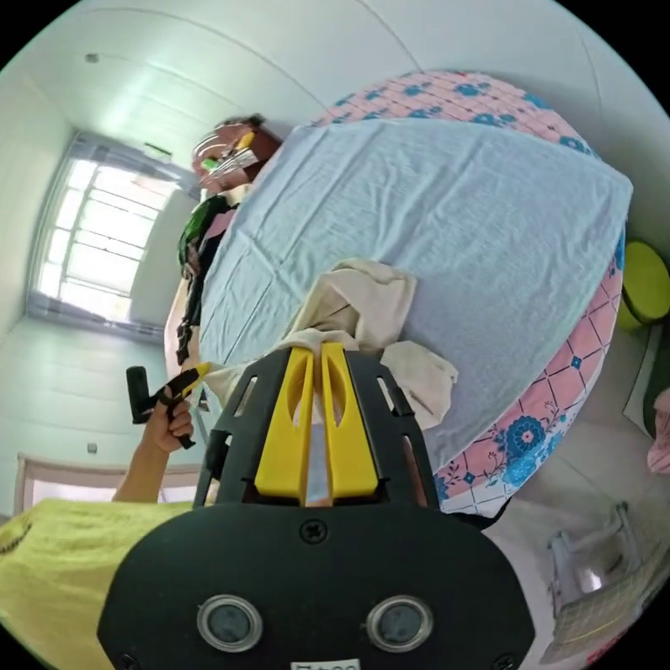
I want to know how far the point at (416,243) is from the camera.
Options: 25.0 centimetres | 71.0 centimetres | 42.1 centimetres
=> 42.1 centimetres
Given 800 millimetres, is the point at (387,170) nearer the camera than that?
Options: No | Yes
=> Yes
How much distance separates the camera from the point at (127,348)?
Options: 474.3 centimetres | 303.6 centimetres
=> 303.6 centimetres
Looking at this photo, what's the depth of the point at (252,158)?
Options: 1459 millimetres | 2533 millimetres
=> 1459 millimetres
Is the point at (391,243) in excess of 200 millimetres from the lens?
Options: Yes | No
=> Yes
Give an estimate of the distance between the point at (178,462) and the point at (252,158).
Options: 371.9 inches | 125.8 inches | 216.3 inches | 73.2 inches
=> 125.8 inches
